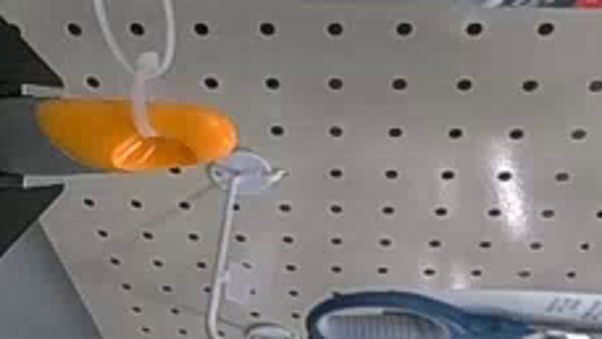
The estimated depth of the spot at pixel (506,308) from the camera is 23 cm.
A string stretched from the spot at pixel (264,140) to the spot at pixel (298,17) would measure 7 cm.
The camera is separated from the spot at pixel (240,235) by 35 cm.
Measured from the camera, the spot at pixel (298,17) is 24 cm away.
